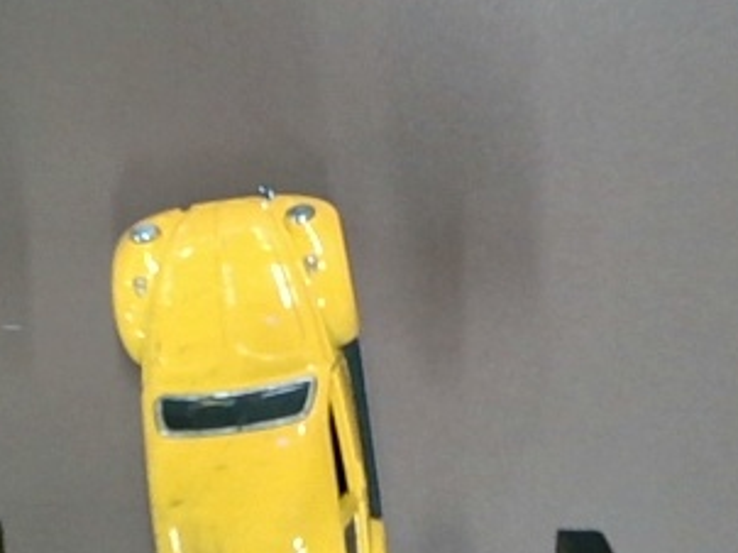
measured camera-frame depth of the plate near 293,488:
Not in view
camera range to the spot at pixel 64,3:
0.187m
